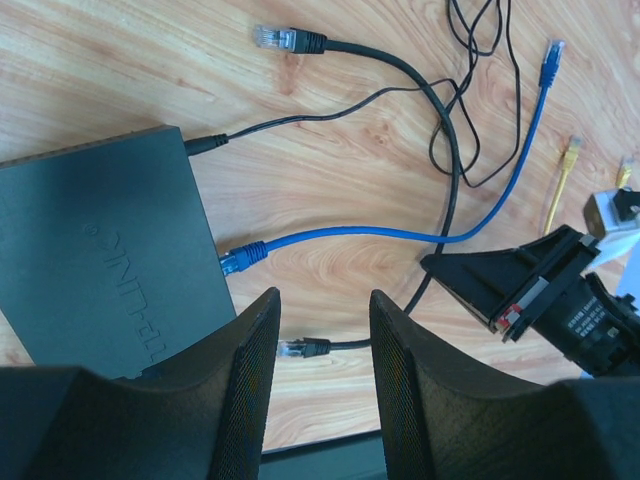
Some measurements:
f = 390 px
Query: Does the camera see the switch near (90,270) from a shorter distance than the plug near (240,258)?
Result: yes
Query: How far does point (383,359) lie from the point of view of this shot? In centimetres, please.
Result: about 11.0cm
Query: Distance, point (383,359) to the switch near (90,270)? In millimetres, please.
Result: about 151mm
